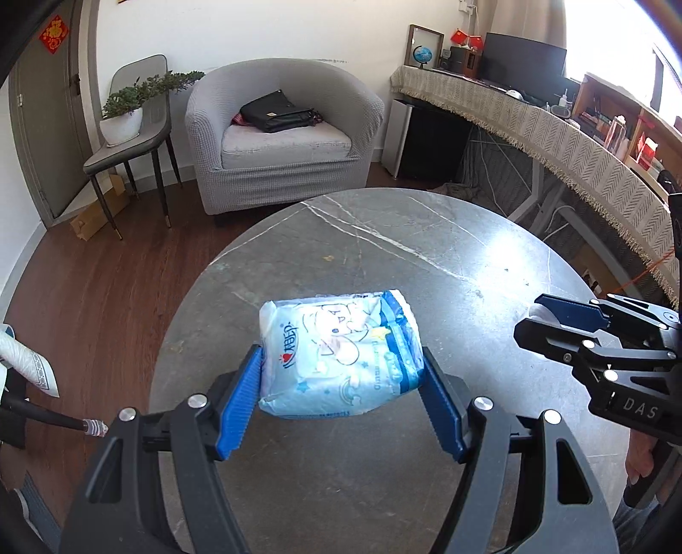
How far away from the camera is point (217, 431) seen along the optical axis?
6.4cm

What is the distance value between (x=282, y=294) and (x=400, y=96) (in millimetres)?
1587

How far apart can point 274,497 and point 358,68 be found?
166.1 centimetres

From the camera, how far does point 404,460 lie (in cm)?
12.0

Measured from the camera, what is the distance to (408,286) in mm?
208

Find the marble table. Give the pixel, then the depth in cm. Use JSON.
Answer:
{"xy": [384, 256], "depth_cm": 22.9}

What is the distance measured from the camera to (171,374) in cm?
13.7

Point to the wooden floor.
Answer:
[85, 298]

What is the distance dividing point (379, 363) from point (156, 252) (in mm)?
1136

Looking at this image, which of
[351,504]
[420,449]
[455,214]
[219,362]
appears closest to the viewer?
[351,504]

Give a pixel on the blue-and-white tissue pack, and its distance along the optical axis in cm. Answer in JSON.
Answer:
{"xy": [339, 354], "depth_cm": 10.4}

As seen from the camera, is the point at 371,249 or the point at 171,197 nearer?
the point at 371,249

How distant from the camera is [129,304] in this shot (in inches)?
28.63

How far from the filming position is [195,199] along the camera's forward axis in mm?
1169

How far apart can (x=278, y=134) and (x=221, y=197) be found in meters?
0.325

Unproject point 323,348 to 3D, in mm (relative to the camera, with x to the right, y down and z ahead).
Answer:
(-7, 27, 106)

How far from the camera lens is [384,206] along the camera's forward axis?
284mm

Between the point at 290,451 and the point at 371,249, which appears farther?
the point at 371,249

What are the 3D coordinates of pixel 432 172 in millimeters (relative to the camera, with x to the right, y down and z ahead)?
(583, -680, 1456)

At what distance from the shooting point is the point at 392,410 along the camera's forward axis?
141mm
